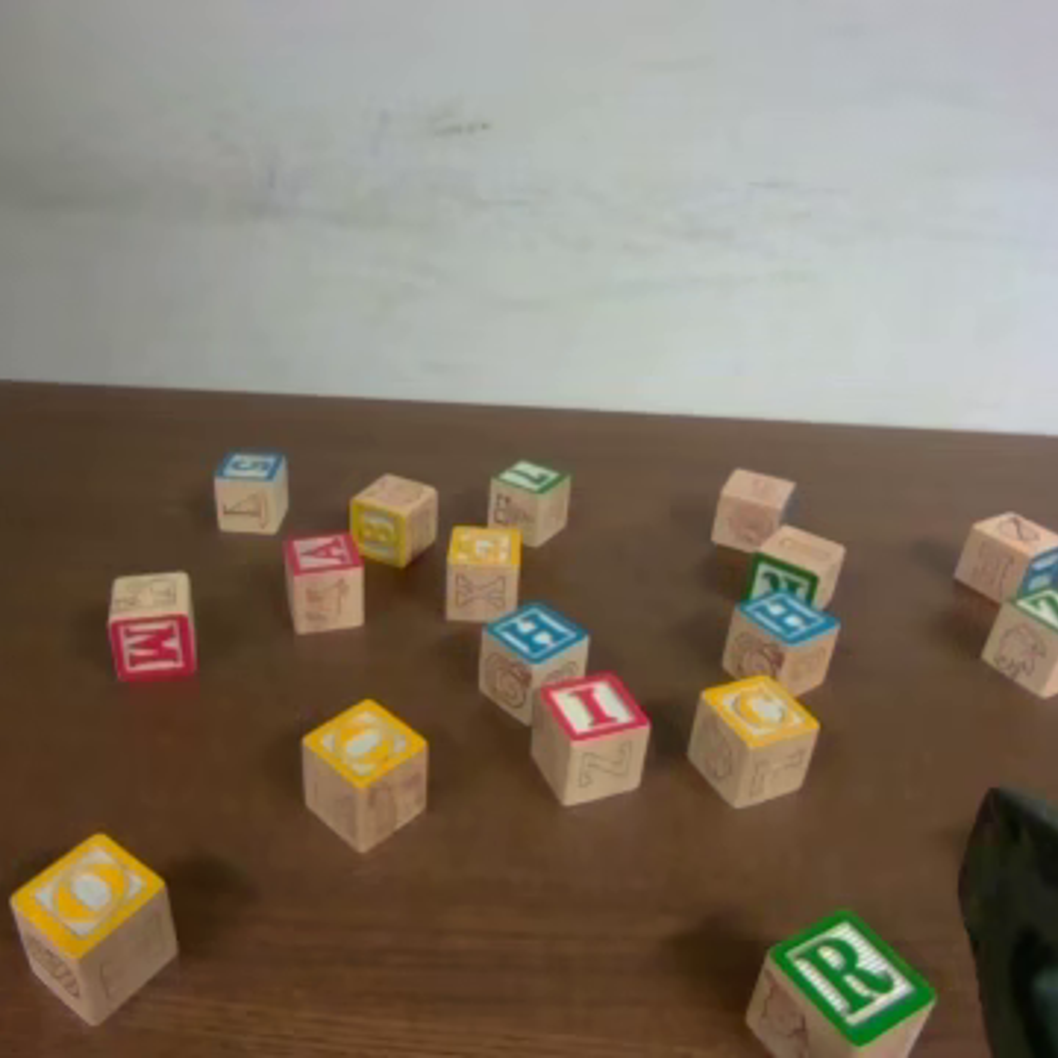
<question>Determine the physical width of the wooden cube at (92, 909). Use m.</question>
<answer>0.040 m</answer>
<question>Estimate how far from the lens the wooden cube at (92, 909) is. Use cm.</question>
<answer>25.2 cm</answer>
